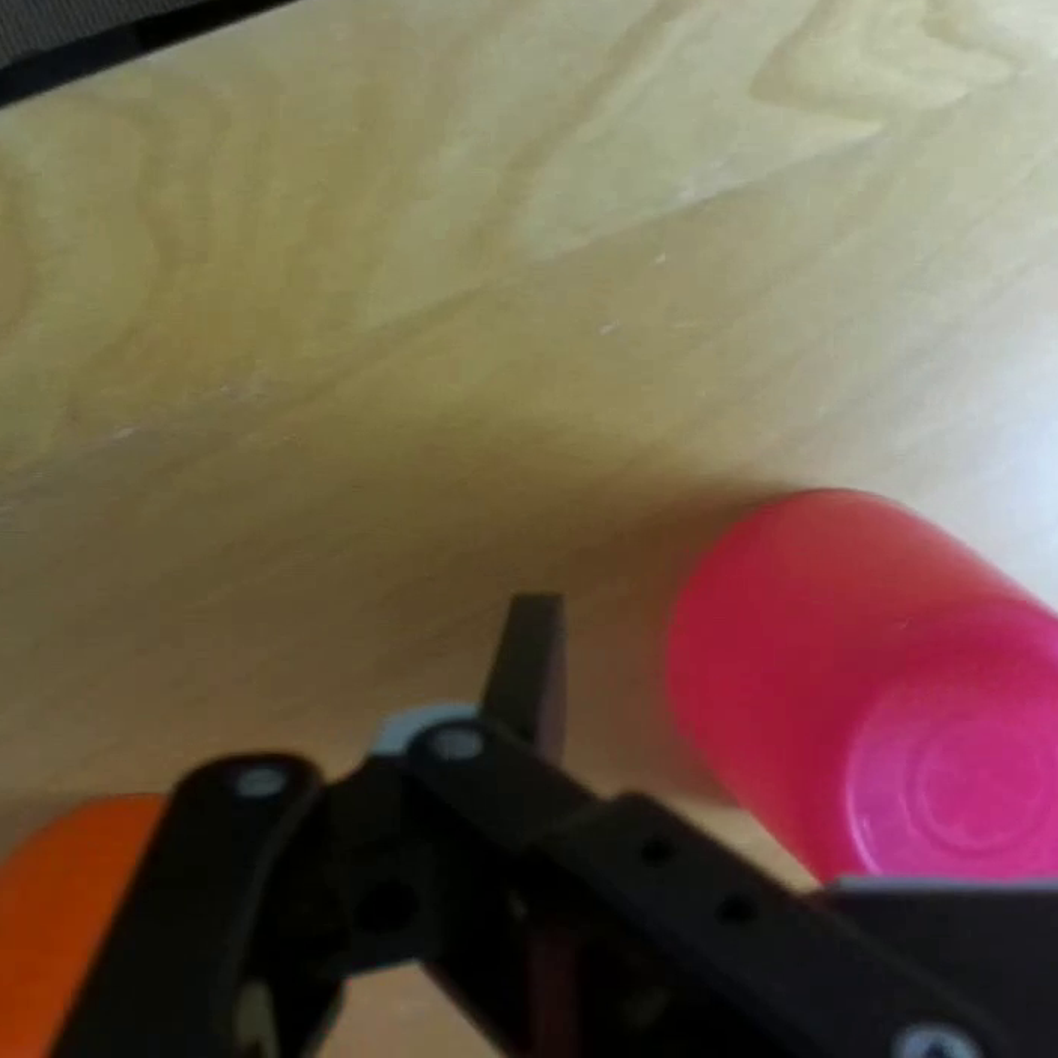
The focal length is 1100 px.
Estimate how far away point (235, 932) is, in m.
0.087
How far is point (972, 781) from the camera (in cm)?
16.8
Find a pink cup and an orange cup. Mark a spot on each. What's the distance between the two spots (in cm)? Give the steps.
Pink cup: at (882, 682), depth ≈ 16.6 cm
Orange cup: at (24, 938), depth ≈ 19.0 cm
Offset across the image ≈ 15.0 cm
Depth offset = 19.0 - 16.6 = 2.4 cm
Distance = √(offset across the image² + depth offset²) = √(15.0² + 2.4²) = 15.2 cm
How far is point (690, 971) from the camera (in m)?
0.079
